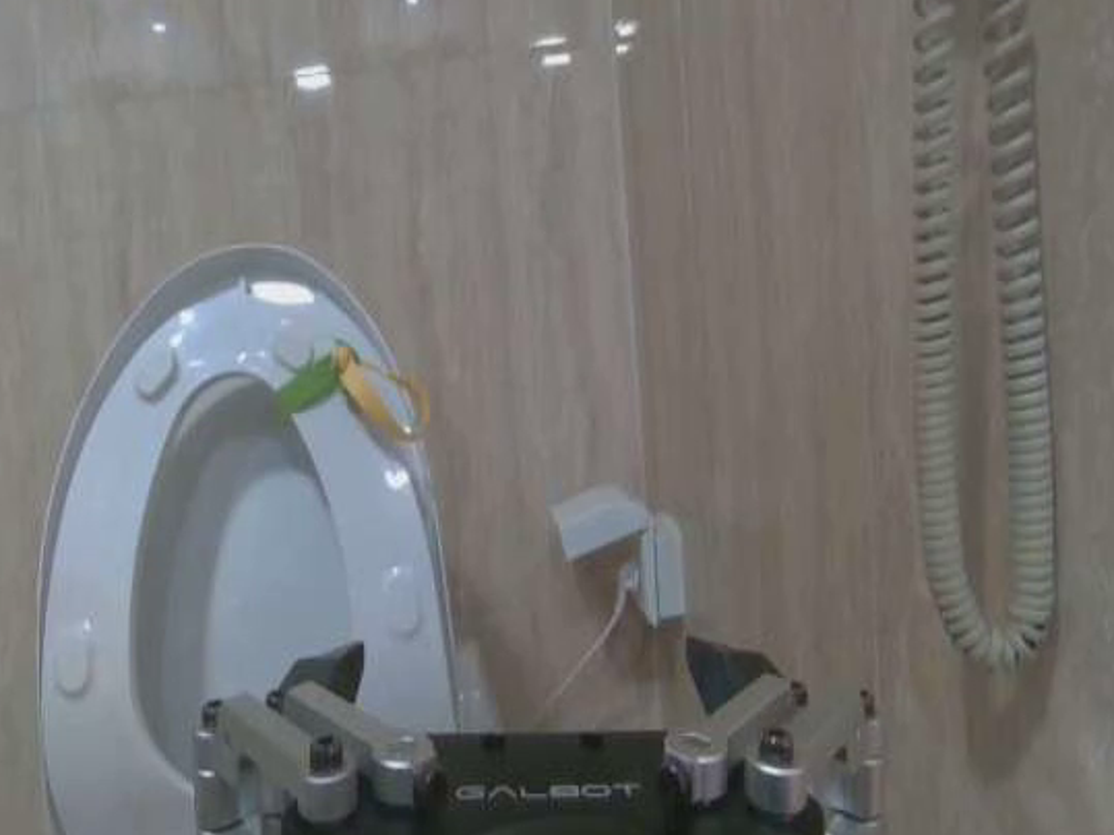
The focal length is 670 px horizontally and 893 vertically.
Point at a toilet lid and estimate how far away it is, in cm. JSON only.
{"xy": [232, 540], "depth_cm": 69.9}
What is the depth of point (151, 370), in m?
0.626
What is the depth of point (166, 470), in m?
0.632
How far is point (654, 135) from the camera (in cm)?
82.7
